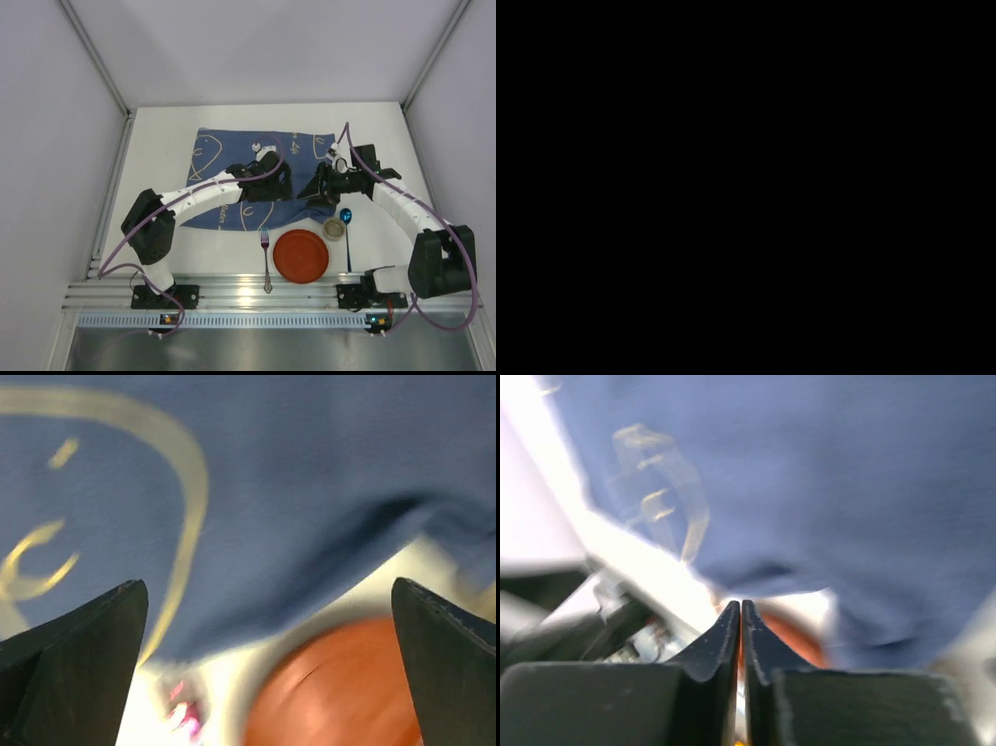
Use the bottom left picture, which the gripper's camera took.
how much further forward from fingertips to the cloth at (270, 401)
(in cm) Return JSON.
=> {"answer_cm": 11.0}
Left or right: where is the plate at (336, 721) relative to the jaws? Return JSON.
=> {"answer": "right"}
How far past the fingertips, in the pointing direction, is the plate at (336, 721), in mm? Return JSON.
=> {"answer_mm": 13}
